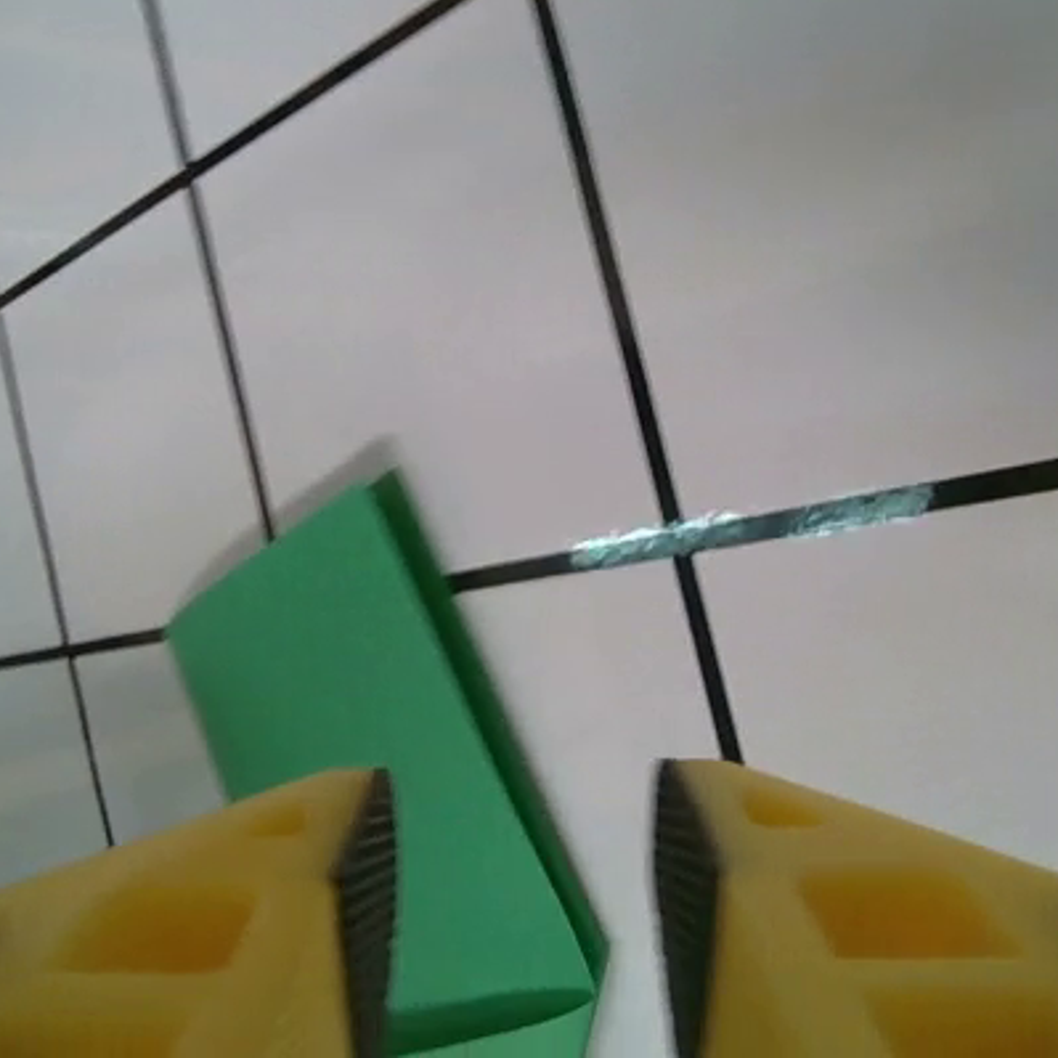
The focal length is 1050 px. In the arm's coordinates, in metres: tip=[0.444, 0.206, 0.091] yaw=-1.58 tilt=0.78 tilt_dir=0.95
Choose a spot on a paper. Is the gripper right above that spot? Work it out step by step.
Paper: at (351, 672)
Going straight down, the gripper lands at: (848, 644)
Offset right in the picture ≈ -0.104 m
Offset up in the picture ≈ -0.020 m
Picture right, in the arm's axes = (cos(yaw), sin(yaw)) = (cos(-1.58), sin(-1.58)) = (-0.009, -1.000)
Picture up, in the arm's axes = (-sin(yaw), cos(yaw)) = (1.000, -0.009)
Move = offset right * picture right + offset up * picture up = -0.104 * (-0.009, -1.000) + (-0.020) * (1.000, -0.009) = (-0.019, 0.104) m
New position = tip + move = (0.444, 0.206) + (-0.019, 0.104) = (0.425, 0.310) m
Length of the move = sqrt((-0.019)^2 + 0.104^2) = 0.106 m
Lined up (within 0.02 m)? 0.106 >= 0.02, so no
